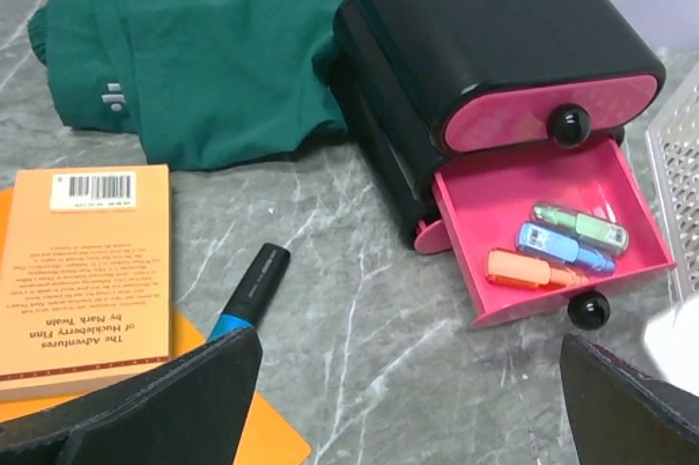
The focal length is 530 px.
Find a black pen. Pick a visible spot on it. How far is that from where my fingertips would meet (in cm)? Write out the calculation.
Where the fingertips would meet: at (408, 343), depth ≈ 14.9 cm
Black pen: at (256, 288), depth ≈ 40.2 cm
Forward = object depth − fingertip depth = 40.2 − 14.9 = 25.3 cm
Right of the fingertips ≈ -12.6 cm
Down from the fingertips ≈ -1.2 cm
Straight-line distance = √(forward² + right² + down²) = √(25.3² + (-12.6)² + (-1.2)²) = 28.3 cm
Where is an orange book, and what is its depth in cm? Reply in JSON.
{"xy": [87, 271], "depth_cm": 37.2}
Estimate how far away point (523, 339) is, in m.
0.45
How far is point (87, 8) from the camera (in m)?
0.43
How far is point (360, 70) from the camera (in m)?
0.43
